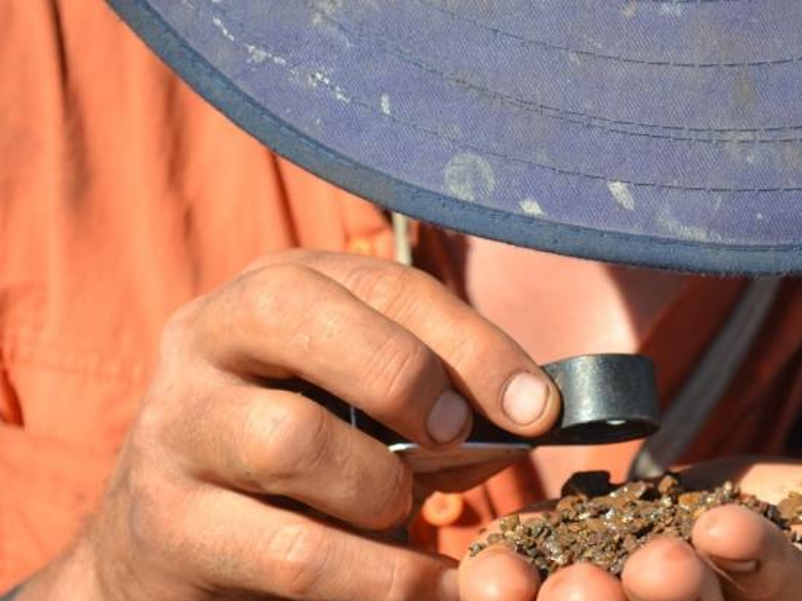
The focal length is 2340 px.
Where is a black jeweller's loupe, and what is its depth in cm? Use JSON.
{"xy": [581, 422], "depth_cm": 58.9}
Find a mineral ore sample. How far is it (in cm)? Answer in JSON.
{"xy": [629, 521], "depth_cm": 63.0}
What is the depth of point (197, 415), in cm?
57.5
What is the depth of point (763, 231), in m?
0.548
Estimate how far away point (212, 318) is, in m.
0.574
